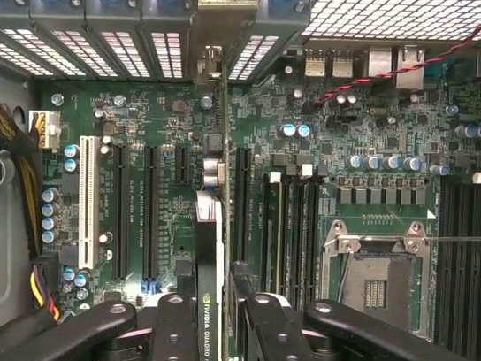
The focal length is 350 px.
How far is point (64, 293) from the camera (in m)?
0.233
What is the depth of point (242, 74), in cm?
21.0
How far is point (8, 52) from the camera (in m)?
0.169
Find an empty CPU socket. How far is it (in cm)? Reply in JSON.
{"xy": [375, 280], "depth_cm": 23.9}
